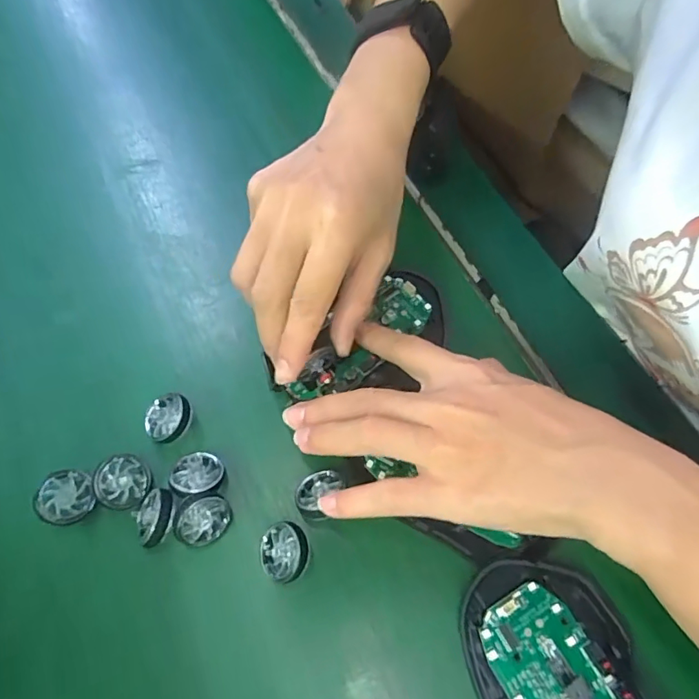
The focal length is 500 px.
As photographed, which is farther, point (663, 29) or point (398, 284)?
point (398, 284)

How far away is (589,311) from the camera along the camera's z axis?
0.321 m

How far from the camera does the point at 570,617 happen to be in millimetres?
231

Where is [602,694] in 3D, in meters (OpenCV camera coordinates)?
(0.111, 0.152, 0.218)

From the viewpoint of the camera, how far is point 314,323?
0.773 feet

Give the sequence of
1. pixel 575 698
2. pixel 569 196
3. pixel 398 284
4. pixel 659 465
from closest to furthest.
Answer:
pixel 659 465
pixel 575 698
pixel 398 284
pixel 569 196

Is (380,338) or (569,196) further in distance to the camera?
(569,196)

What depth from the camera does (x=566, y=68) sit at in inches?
29.34

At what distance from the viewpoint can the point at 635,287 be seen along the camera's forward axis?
233 millimetres

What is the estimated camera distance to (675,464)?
0.197 m

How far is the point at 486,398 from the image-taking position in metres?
0.214

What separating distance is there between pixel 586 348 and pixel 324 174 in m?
0.204

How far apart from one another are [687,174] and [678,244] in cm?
2.9

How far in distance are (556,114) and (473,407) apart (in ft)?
2.436

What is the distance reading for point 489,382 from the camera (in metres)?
0.219

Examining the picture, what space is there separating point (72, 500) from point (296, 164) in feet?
0.652

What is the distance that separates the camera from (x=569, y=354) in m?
0.322

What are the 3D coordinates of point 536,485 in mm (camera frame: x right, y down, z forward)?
(74, 53, 195)

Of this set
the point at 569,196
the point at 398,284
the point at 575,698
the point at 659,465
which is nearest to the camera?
the point at 659,465

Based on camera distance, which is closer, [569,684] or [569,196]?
[569,684]

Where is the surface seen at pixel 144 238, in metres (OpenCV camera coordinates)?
(-0.134, -0.073, 0.325)

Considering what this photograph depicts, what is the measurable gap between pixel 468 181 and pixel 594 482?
0.222m

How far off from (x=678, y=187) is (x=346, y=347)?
6.48 inches
